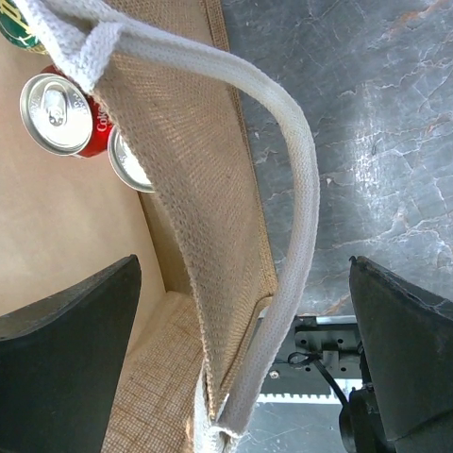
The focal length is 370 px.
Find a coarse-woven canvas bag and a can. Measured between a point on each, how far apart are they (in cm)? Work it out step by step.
Coarse-woven canvas bag: pixel (222, 297), depth ≈ 13.5 cm
Can: pixel (125, 164), depth ≈ 25.1 cm
Offset across the image ≈ 10.1 cm
Depth offset = 25.1 − 13.5 = 11.6 cm
Total distance = √(offset across the image² + depth offset²) = √(10.1² + 11.6²) = 15.4 cm
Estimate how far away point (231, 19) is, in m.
0.306
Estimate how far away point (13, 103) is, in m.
0.276
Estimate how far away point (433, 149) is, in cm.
31.4
